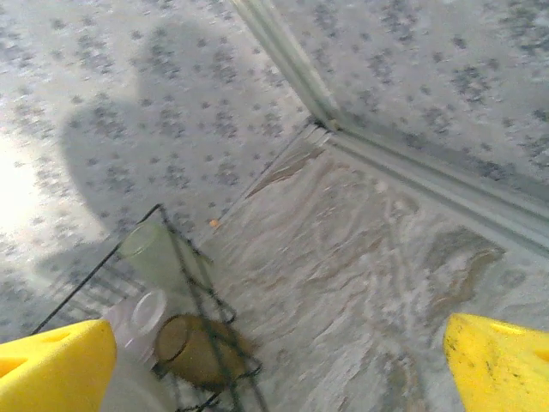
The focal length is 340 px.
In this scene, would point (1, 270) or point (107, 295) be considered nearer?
point (1, 270)

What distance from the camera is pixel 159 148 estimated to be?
1.694ft

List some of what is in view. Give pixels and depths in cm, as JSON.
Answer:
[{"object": "pale green cup", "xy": [150, 249], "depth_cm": 41.7}, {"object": "tan cup", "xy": [184, 347], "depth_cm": 32.3}]

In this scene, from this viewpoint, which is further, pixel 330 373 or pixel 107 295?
pixel 107 295

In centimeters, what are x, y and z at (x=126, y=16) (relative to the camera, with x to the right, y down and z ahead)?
(-19.1, -24.2, 42.4)

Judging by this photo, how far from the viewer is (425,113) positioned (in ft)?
1.28

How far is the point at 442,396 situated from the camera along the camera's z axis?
10.57 inches

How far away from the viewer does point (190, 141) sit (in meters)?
0.53

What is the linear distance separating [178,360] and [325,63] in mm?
422

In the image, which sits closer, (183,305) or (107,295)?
(183,305)

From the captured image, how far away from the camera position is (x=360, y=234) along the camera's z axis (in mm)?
399

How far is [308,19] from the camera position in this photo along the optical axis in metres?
0.41

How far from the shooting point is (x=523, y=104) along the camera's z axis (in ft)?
0.88

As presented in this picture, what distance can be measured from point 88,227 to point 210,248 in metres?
0.19

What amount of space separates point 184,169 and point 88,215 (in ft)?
0.53

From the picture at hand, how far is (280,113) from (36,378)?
0.56m

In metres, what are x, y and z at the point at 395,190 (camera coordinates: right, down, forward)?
(0.144, -0.019, 0.403)

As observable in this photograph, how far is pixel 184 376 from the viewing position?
33.5cm
